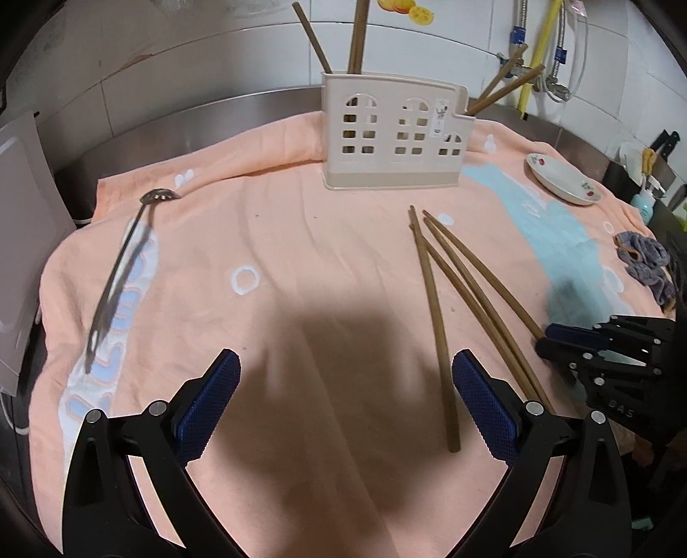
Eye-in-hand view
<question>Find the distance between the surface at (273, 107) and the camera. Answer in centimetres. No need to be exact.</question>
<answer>30 cm</answer>
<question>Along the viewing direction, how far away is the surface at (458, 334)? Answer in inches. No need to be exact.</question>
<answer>7 in</answer>
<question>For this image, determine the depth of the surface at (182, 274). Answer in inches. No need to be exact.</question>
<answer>8 in</answer>
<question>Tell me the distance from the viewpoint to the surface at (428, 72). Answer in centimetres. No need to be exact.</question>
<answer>33 cm</answer>
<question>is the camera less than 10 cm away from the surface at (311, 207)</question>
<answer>nope</answer>
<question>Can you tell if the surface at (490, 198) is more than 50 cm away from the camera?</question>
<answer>nope</answer>
